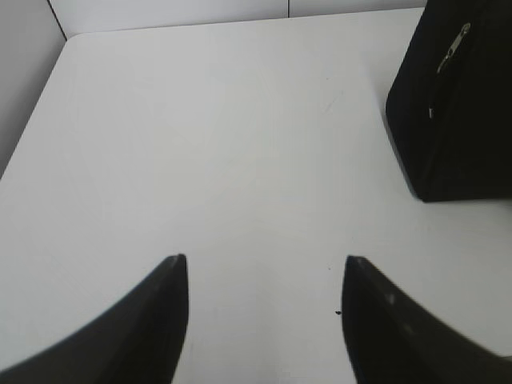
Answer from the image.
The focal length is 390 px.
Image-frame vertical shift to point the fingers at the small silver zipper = up
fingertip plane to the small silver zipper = 204 millimeters
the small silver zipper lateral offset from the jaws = 146 millimeters to the right
